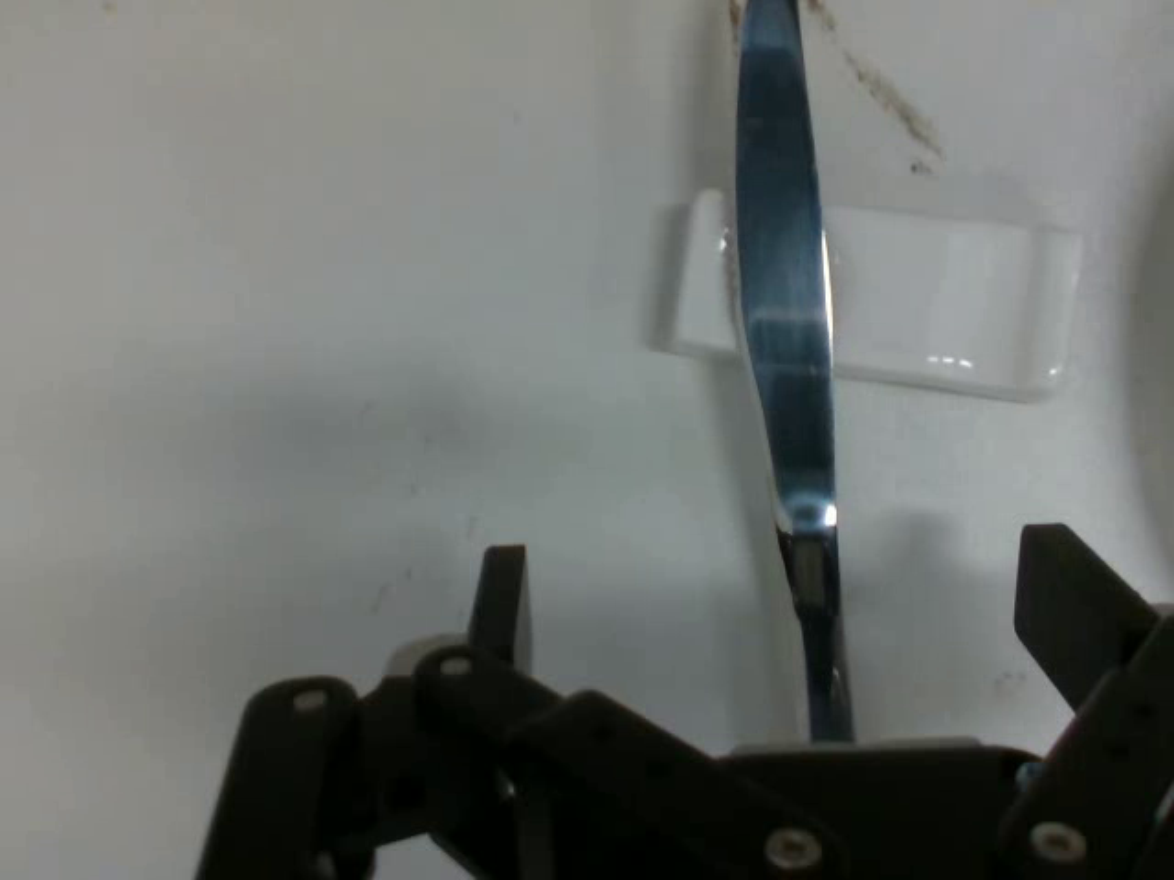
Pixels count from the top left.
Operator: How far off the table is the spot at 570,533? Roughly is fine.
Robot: about 0 centimeters
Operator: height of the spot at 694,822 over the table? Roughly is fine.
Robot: about 13 centimeters
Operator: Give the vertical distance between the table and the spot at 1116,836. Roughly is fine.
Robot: about 13 centimeters
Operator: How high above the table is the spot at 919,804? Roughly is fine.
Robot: about 12 centimeters
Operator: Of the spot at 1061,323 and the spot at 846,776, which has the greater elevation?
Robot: the spot at 846,776
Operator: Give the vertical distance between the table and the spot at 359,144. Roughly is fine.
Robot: about 0 centimeters
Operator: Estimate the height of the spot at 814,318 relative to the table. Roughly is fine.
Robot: about 2 centimeters
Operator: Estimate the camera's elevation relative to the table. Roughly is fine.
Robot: about 23 centimeters
